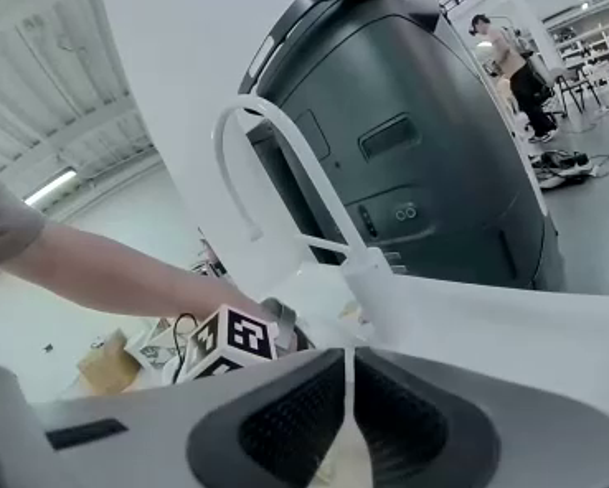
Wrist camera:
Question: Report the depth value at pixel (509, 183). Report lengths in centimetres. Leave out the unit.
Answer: 41.2

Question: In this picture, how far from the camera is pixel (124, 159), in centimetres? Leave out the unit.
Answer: 322.0

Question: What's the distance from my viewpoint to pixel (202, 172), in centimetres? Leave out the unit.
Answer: 65.3

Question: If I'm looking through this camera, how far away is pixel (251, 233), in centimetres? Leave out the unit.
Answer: 39.7

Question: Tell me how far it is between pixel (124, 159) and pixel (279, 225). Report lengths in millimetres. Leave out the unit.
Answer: 3750

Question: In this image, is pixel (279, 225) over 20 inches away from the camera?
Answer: Yes.

